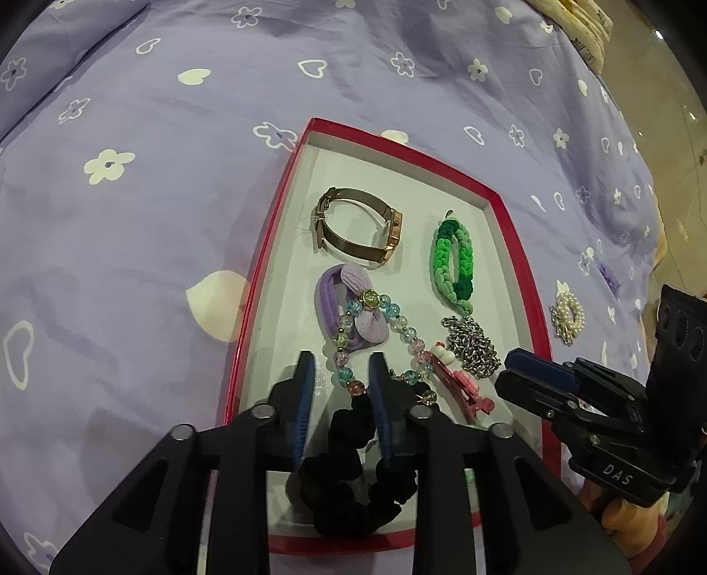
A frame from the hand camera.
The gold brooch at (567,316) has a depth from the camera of 233 mm.
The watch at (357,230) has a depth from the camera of 189 mm.
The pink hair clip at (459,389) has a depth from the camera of 150 mm.
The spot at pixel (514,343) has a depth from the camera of 191 mm.
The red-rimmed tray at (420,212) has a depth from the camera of 225 mm.
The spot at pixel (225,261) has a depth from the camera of 142 mm.
